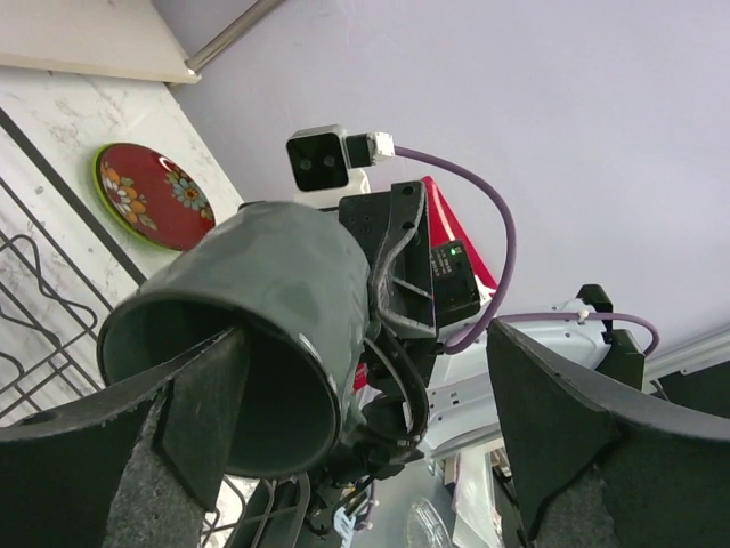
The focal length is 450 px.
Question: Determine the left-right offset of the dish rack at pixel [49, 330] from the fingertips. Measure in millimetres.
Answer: left 275 millimetres

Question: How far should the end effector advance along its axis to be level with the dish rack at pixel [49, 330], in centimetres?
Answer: 12.6 centimetres

